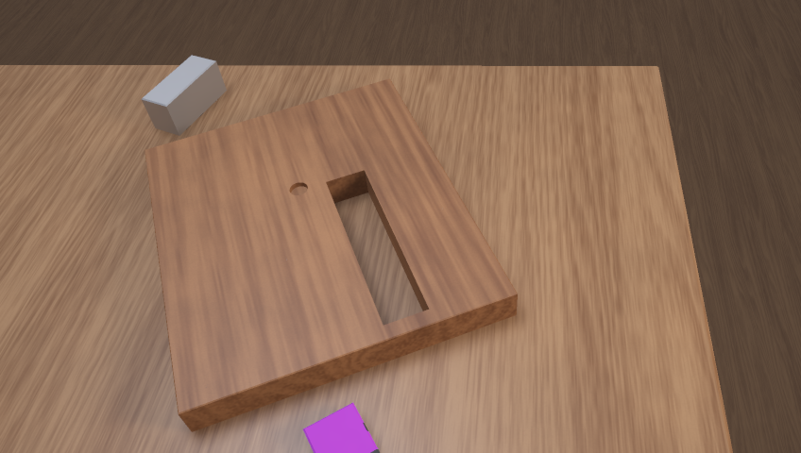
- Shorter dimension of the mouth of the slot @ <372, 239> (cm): 2.3
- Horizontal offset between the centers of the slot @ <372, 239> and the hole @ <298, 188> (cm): 6.0
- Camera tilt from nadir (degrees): 42
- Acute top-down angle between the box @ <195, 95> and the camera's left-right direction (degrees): 63
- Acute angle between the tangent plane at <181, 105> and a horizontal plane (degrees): 90
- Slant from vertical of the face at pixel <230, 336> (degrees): 90
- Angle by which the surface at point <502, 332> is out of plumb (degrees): 90
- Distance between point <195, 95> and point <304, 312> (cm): 20.5
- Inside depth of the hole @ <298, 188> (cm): 0.3
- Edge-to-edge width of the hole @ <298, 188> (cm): 1.0
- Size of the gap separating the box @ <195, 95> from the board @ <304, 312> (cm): 2.7
